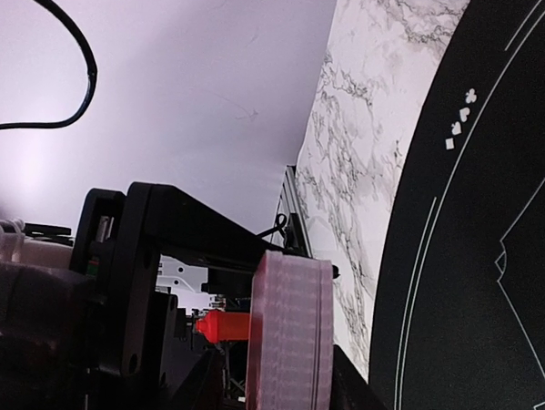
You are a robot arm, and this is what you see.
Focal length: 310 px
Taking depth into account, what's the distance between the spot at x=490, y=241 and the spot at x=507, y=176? 3 centimetres.
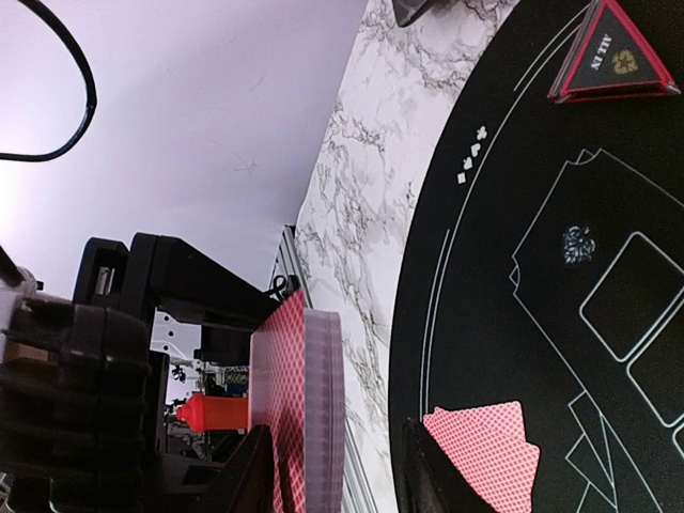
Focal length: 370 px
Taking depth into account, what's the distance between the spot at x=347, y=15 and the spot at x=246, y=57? 16 centimetres.
